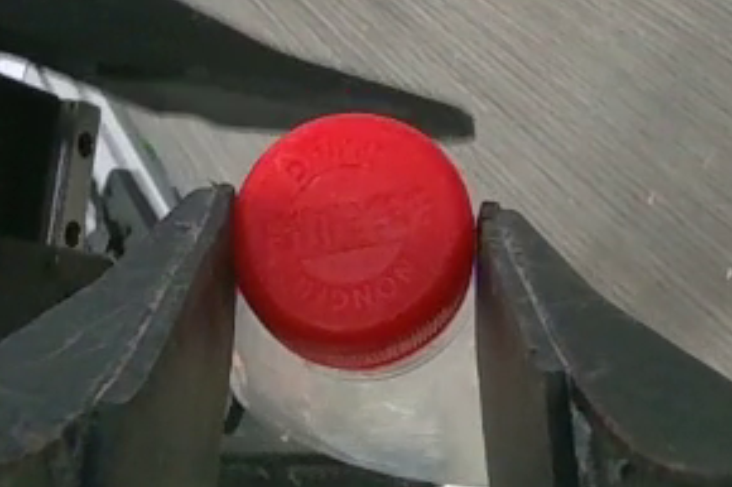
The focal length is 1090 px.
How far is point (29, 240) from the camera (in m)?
0.21
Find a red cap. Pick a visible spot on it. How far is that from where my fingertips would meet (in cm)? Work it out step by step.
Where the fingertips would meet: pixel (354, 220), depth: about 14.9 cm
Red cap: pixel (352, 230), depth: about 13.4 cm
Ahead = object depth - fingertip depth = 13.4 - 14.9 = -1.5 cm
Right of the fingertips: about 0.0 cm
Down from the fingertips: about 0.0 cm
Total distance = sqrt(ahead^2 + right^2 + down^2) = sqrt((-1.5)^2 + 0.0^2 + 0.0^2) = 1.5 cm
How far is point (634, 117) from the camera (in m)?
0.33
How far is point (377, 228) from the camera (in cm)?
13.4
